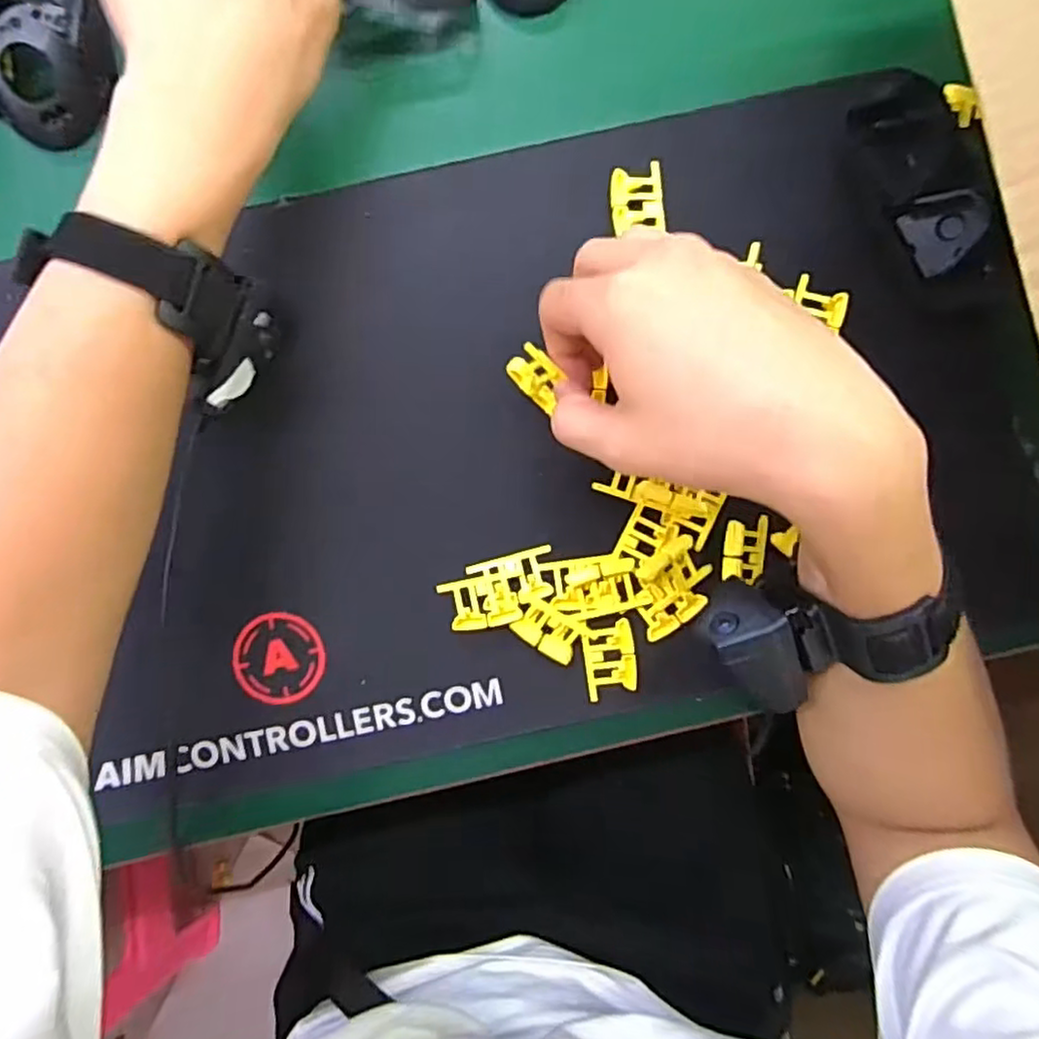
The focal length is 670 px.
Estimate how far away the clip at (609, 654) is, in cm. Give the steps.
Endpoints: (597, 627), (597, 702)
Physical span ≈ 3.8 cm
Span in pixels = 702 - 627 = 75 px
Depth = focal length * physical span / span in pixels = 670 * 3.8 / 75 = 33.9 cm
